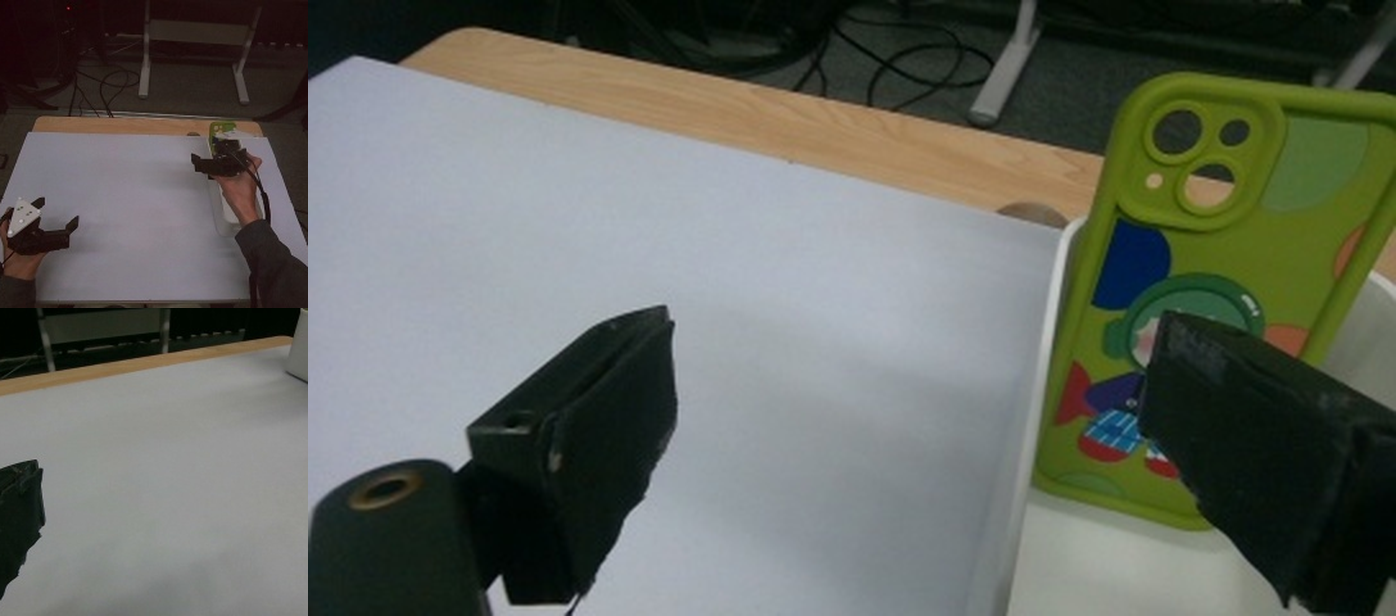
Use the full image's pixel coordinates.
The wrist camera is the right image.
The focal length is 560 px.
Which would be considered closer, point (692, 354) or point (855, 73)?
point (692, 354)

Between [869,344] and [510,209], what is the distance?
239 millimetres

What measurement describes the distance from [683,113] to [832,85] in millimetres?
1212

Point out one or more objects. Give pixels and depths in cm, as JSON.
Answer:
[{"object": "green phone case", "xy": [1207, 257], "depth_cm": 16.7}, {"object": "white tray", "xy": [1041, 386], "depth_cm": 14.7}]

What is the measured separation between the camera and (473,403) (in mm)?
258

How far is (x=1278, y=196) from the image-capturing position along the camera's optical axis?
0.513 feet

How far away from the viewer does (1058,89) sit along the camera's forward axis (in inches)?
58.75

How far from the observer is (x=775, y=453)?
9.39 inches

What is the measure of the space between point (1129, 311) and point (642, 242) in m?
0.251

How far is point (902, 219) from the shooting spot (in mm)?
319

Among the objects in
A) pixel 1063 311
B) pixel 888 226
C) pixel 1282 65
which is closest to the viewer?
pixel 1063 311

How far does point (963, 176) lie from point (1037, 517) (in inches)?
8.98

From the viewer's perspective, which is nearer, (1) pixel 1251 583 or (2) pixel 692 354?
(1) pixel 1251 583

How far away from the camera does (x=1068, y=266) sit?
17.9 centimetres

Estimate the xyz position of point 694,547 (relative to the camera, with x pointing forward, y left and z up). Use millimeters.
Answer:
(217, 61, -94)

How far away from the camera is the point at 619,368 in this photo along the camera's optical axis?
74 mm

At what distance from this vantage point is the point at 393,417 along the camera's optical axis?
0.256 m

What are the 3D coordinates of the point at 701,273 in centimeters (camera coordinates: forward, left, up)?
(30.0, 8.0, 1.8)
